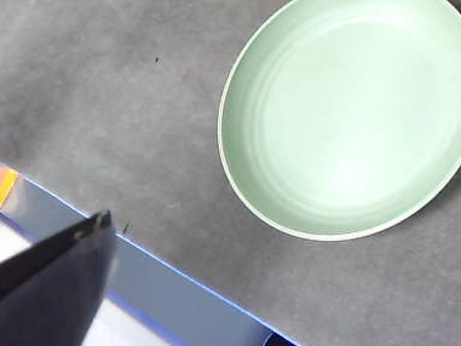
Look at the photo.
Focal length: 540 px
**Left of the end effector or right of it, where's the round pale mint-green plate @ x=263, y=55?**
left

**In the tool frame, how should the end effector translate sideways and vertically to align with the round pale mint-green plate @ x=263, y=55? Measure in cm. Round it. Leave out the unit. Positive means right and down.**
(-3, 3)

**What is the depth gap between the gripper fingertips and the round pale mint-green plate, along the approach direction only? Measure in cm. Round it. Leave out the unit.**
30

